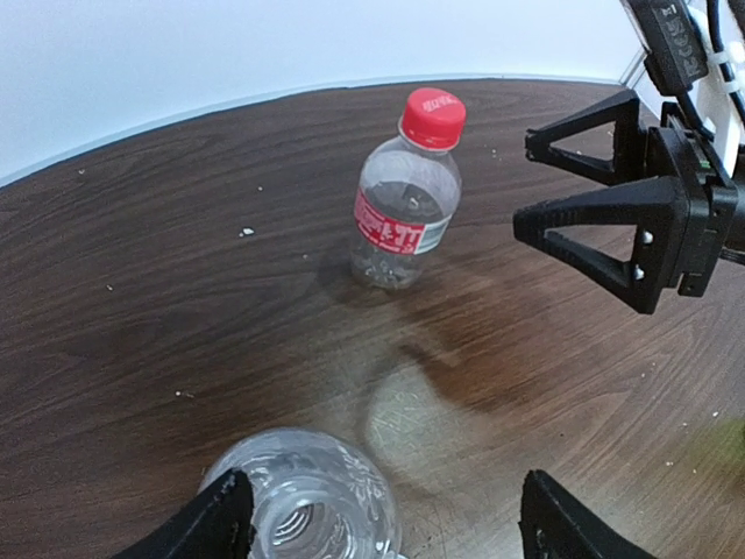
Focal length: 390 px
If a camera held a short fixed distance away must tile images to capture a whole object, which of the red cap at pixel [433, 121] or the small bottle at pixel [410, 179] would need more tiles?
the small bottle

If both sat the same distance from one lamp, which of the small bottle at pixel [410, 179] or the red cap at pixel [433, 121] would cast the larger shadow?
the small bottle

